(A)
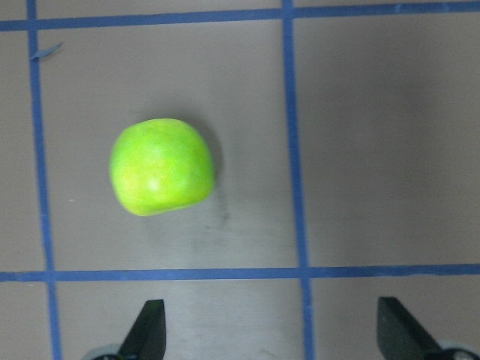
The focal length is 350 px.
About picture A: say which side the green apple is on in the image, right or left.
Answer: left
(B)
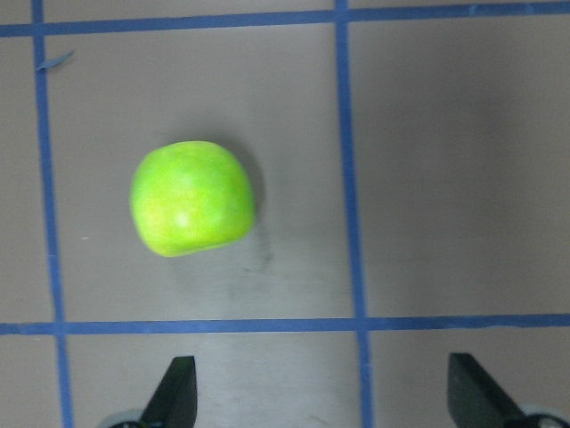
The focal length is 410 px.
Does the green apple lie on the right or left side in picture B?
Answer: left
